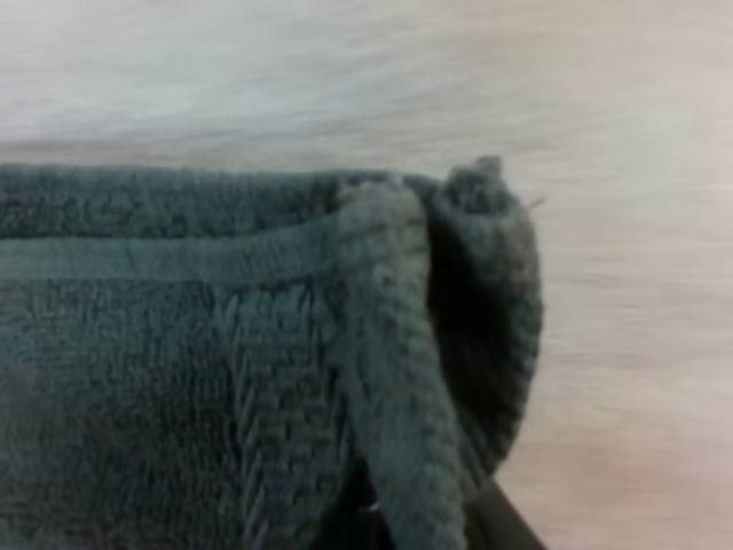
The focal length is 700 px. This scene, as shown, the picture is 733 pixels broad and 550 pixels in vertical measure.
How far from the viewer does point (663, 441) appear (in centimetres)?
20.8

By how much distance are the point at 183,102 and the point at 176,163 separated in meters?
0.015

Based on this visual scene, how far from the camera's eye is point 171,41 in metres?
0.172

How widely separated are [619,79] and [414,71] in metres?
0.057

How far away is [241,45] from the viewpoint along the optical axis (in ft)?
0.573

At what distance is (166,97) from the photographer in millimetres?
173

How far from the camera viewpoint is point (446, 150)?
187 mm

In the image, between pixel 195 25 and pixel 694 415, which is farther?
pixel 694 415

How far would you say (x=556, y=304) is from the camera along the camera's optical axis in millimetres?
183

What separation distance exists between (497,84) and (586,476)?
0.375 ft

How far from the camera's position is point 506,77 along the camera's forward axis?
187mm

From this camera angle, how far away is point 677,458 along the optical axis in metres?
0.209

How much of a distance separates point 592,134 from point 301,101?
8.0 centimetres

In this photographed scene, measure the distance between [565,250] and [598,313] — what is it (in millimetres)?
21

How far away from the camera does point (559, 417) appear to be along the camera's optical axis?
200mm

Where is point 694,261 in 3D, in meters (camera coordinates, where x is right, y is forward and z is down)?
(0.093, 0.204, -0.007)

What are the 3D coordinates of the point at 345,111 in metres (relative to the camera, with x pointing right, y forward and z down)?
(-0.008, 0.181, -0.045)

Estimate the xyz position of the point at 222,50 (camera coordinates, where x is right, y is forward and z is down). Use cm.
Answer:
(-3.8, 17.4, -5.8)

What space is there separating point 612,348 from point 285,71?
0.119 meters
